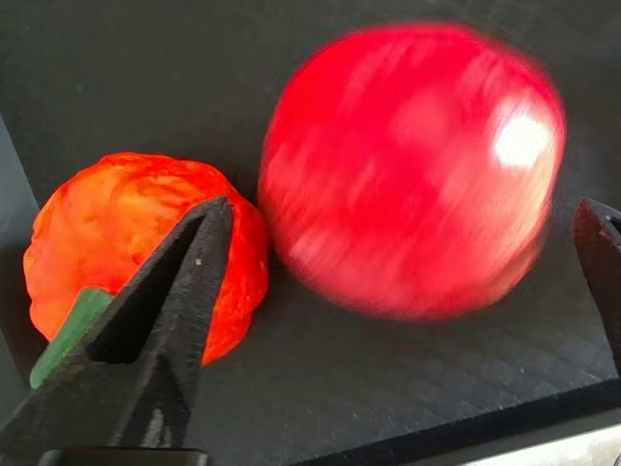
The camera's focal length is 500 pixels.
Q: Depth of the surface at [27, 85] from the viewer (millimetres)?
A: 232 millimetres
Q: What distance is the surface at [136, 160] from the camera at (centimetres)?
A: 18.2 centimetres
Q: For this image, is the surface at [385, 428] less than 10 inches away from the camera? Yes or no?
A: yes
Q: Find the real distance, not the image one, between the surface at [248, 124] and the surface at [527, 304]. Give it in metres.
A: 0.132 metres
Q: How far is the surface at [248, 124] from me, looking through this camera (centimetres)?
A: 20.8 centimetres
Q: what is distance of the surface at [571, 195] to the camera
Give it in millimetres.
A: 175 millimetres
